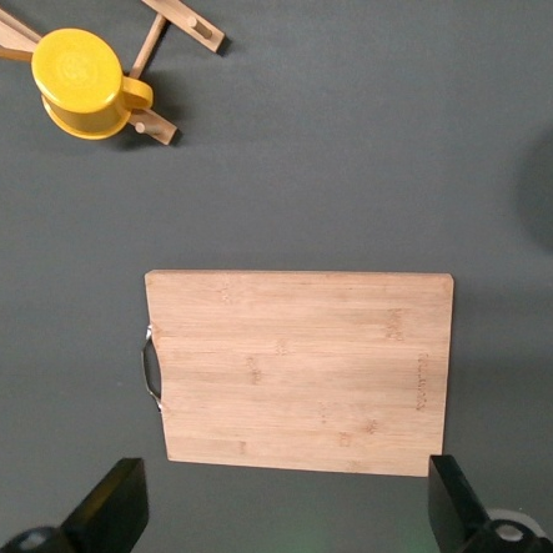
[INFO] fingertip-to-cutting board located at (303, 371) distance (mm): 375
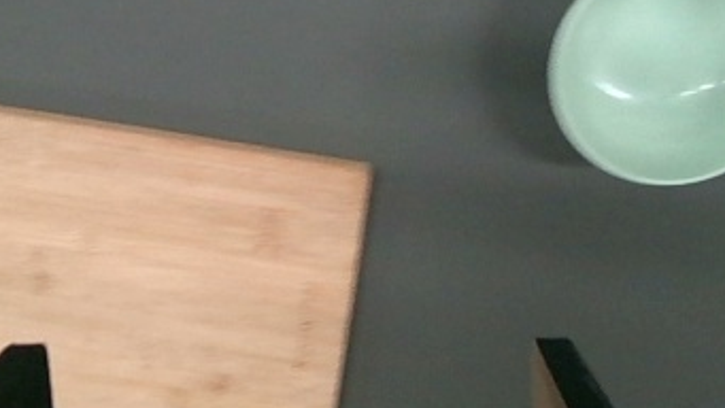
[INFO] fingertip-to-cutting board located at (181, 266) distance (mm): 406
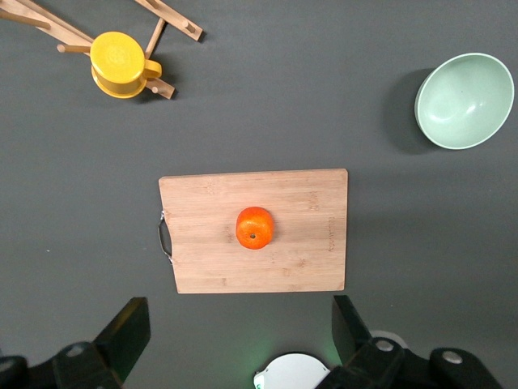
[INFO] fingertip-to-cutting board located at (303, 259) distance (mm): 437
